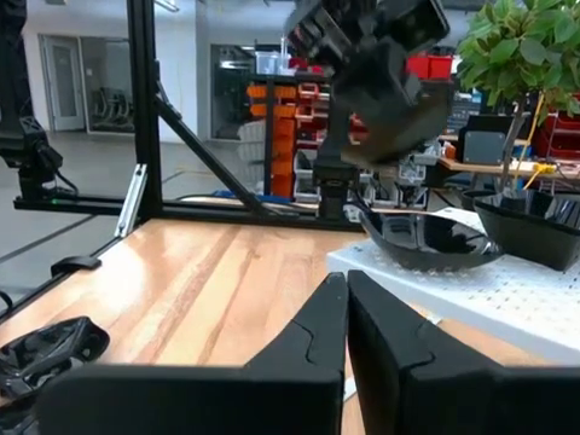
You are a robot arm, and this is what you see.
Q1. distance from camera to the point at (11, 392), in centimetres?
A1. Roughly 30.7 centimetres.

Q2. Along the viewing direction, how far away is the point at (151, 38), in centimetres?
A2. Roughly 70.6 centimetres.

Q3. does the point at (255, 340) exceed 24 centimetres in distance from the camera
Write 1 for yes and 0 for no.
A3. 1

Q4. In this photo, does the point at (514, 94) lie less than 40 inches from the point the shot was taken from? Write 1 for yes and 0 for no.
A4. 1

